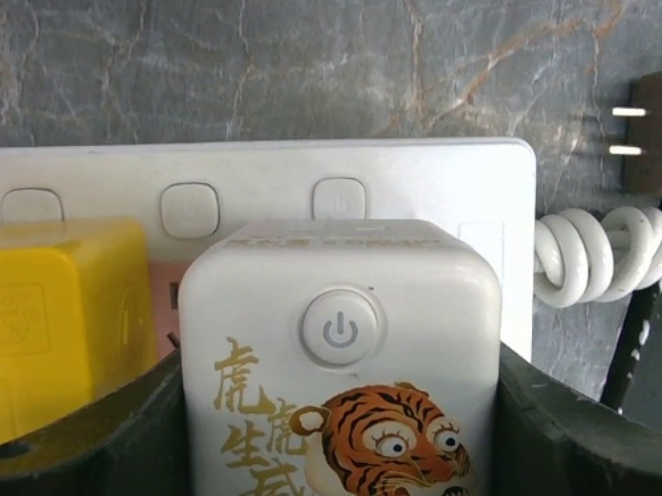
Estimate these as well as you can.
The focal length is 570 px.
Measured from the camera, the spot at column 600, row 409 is 8.9 cm away.
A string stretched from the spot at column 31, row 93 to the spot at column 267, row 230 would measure 10.4 cm.
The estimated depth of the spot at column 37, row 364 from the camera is 10.4 cm.
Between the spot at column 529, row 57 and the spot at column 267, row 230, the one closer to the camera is the spot at column 267, row 230.
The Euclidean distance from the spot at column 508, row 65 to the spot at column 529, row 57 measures 0.8 cm.
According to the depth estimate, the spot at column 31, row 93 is 18.1 cm from the camera.
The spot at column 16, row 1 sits 17.7 cm from the camera.
